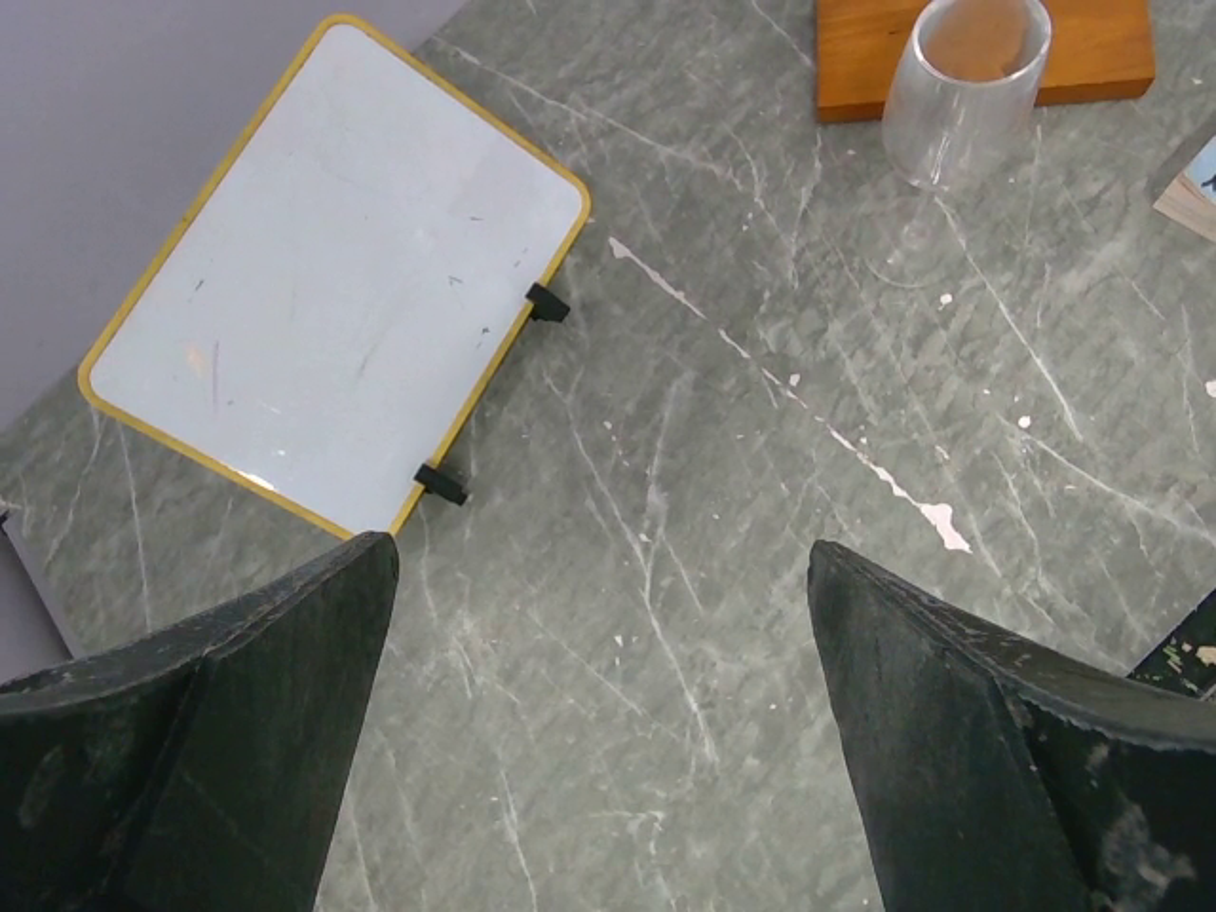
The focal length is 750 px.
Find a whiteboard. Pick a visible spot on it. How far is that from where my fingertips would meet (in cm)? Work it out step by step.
Where the fingertips would meet: at (612, 555), depth ≈ 14.9 cm
Whiteboard: at (310, 341), depth ≈ 47.9 cm
Forward = object depth − fingertip depth = 47.9 − 14.9 = 33.0 cm
Right of the fingertips ≈ -19.2 cm
Down from the fingertips ≈ -9.6 cm
Straight-line distance = √(forward² + right² + down²) = √(33.0² + (-19.2)² + (-9.6)²) = 39.4 cm
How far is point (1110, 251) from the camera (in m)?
0.47
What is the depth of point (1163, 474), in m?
0.43
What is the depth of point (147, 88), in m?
0.53
